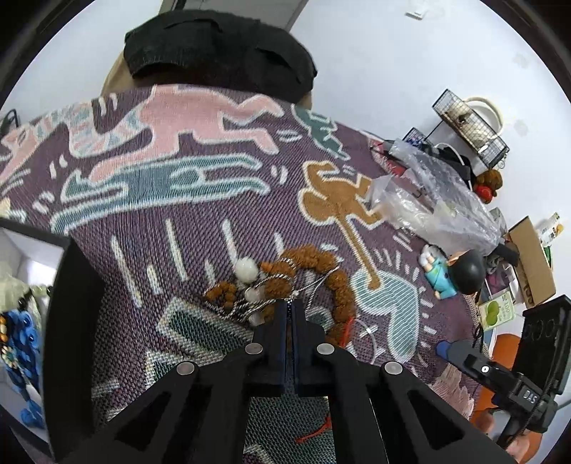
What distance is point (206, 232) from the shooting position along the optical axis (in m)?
0.171

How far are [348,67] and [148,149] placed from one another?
1.087 metres

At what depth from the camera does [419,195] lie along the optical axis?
30.9cm

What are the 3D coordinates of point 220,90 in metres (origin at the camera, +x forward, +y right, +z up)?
(0.240, -0.094, 0.223)

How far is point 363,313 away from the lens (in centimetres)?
19.4

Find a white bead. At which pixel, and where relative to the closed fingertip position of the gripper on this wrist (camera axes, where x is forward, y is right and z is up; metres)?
(245, 268), offset (0.023, -0.030, 0.020)

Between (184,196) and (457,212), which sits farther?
(457,212)

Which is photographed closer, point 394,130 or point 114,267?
point 114,267

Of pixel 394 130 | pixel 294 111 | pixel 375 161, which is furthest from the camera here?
pixel 394 130

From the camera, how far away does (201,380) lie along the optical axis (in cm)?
6.4

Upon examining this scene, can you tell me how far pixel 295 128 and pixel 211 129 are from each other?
0.136 m

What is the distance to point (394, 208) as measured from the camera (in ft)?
0.846

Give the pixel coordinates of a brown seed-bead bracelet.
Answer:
(321,264)

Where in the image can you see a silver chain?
[249,307]

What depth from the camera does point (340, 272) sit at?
185 mm

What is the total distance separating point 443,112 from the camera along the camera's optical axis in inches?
18.22

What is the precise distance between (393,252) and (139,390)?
0.301 m

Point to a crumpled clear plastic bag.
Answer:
[428, 203]

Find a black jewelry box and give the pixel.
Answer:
(71, 321)

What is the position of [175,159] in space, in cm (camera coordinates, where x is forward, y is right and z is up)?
(19.5, -11.7, 9.3)

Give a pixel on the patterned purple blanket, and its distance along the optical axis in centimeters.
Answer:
(185,214), 17.0 centimeters

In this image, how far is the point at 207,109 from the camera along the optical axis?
9.39 inches

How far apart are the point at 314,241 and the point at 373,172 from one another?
0.241 metres
